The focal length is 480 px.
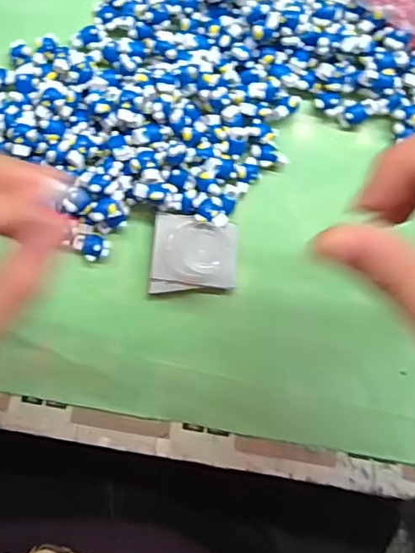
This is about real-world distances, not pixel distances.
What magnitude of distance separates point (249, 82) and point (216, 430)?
210 mm

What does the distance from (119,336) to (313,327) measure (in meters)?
0.114

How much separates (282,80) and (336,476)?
0.762 feet

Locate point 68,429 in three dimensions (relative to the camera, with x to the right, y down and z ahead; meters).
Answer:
(-0.085, 0.085, 0.296)

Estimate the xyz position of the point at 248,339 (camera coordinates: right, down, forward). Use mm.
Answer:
(19, 33, 315)

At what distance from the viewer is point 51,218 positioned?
16.2 cm

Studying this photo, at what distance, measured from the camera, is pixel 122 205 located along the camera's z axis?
0.935ft

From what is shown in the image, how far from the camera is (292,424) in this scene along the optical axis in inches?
12.60

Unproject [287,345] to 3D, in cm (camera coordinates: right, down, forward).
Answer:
(4.1, 3.5, 31.7)

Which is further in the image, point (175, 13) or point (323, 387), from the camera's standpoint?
point (323, 387)

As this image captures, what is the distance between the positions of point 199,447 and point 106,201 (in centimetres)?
15.1

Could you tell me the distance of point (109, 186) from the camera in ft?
0.882

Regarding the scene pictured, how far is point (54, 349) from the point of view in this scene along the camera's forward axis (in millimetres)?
288

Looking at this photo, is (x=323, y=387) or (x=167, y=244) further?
(x=323, y=387)

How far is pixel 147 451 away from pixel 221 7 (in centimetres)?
27.5

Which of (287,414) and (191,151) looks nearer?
(191,151)

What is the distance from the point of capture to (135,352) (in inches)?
11.82

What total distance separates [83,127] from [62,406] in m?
0.166

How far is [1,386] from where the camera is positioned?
290 millimetres

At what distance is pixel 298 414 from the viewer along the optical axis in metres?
0.320

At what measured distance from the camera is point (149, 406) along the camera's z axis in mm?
306
